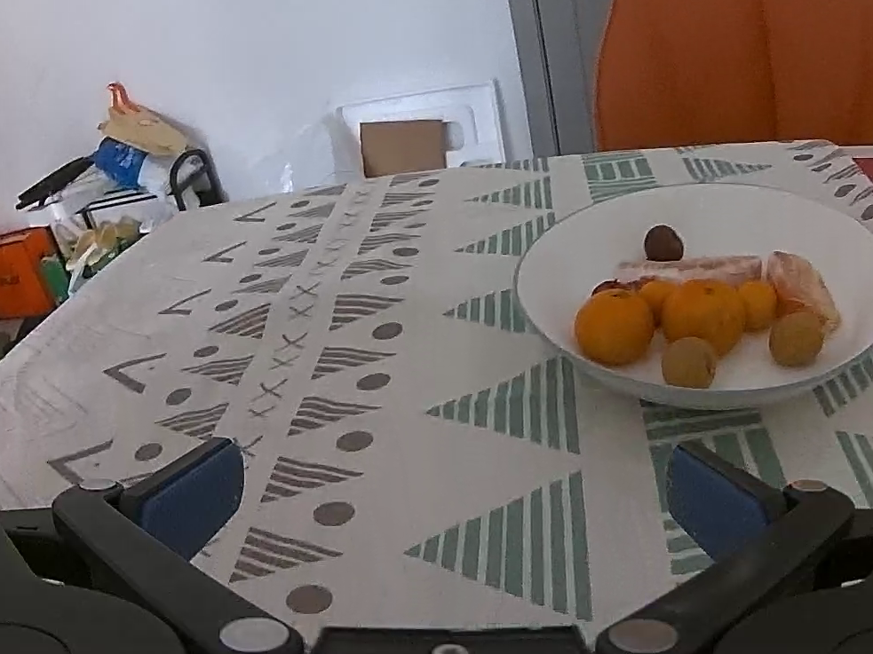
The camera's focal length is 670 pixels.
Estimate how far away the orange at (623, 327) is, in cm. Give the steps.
Real span ≈ 3.9 cm
Edges: (575, 327), (654, 327)
Span in pixels = 654 - 575 = 79 px
Depth = focal length · real span / span in pixels = 670 · 3.9 / 79 = 33.1 cm
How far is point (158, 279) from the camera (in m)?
0.547
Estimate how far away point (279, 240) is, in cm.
55.3
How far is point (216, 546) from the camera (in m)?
0.271
